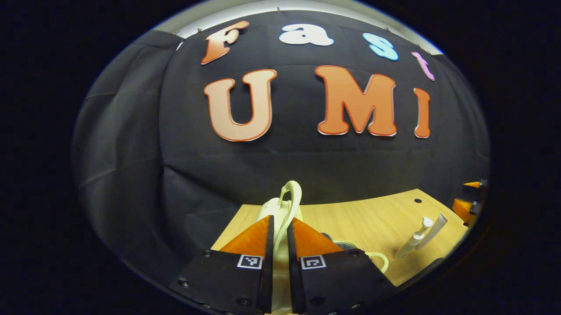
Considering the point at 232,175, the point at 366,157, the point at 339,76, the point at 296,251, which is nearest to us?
the point at 296,251

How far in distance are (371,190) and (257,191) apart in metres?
0.61

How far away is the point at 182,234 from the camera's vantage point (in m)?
0.59

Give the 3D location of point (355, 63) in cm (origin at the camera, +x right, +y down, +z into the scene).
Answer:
(32.4, -47.3, 39.8)

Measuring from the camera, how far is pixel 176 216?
0.61 meters

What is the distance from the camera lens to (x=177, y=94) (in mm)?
518

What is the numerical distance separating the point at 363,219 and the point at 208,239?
2.952ft

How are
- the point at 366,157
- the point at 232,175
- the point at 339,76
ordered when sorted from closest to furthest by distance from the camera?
the point at 339,76 → the point at 366,157 → the point at 232,175

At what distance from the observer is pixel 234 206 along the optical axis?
77.1 centimetres

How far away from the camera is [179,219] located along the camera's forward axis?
0.61 m

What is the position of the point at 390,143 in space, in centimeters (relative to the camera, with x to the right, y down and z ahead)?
(51.9, -8.8, 50.8)

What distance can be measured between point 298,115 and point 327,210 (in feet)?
1.73

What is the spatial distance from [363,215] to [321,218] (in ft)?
0.69

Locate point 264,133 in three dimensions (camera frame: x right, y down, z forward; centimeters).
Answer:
(-6.3, -12.4, 55.6)

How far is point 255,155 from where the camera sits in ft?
1.97

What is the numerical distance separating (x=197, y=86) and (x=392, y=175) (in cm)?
112.6

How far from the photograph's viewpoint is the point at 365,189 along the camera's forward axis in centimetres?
62.5

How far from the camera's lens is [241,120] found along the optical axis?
0.55 metres

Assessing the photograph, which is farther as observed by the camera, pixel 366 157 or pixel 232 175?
pixel 232 175

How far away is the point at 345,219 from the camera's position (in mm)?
535

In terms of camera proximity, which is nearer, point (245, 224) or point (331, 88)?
point (331, 88)

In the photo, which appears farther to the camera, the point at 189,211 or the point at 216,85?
the point at 189,211

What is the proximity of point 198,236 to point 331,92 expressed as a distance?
1.13 metres
